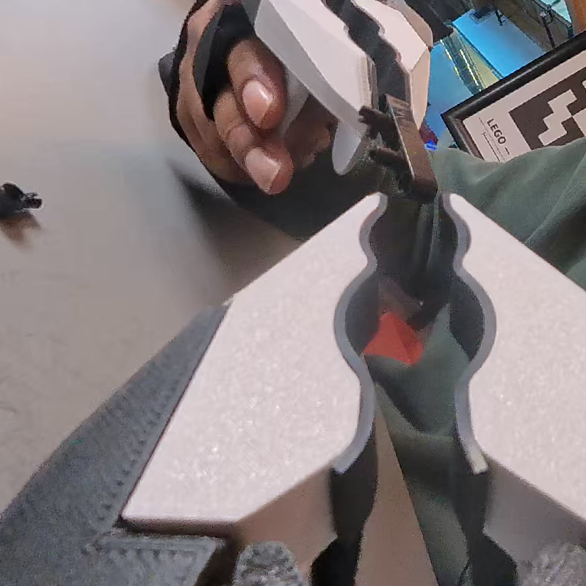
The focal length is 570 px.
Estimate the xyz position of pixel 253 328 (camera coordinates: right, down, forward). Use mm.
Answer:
(-5, 5, 95)

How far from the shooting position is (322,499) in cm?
7.1

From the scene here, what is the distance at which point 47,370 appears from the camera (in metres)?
0.169

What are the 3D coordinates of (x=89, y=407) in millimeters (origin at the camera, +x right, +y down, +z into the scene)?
(-51, 30, 173)

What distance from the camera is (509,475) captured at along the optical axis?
6.6 cm

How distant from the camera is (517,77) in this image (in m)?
0.793

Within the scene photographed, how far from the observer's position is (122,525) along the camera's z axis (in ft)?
0.233

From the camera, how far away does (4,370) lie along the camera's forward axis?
0.159 m

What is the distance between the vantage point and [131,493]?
0.074 meters

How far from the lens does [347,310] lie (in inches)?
3.79

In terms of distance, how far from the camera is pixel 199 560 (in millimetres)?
66
